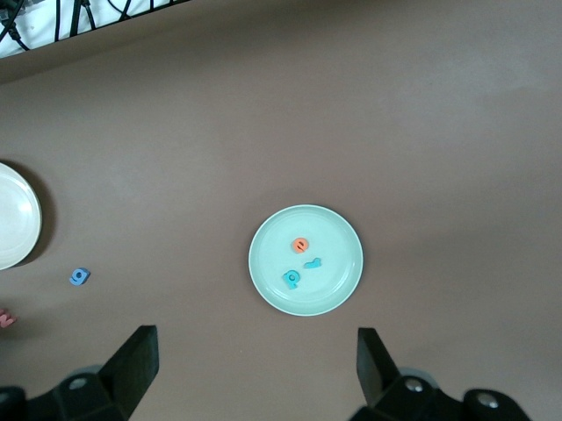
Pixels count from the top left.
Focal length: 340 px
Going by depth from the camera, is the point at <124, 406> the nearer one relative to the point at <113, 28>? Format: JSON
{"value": true}
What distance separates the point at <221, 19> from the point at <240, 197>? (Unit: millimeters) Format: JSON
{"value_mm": 306}
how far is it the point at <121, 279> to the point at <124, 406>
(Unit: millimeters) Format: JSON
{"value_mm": 565}
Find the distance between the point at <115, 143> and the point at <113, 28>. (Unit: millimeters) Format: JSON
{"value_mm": 196}
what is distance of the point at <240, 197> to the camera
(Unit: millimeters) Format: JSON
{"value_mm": 605}
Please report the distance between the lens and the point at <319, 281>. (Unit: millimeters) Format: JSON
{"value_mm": 613}
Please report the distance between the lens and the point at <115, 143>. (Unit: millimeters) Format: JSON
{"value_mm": 600}
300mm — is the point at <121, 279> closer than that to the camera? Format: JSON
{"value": false}
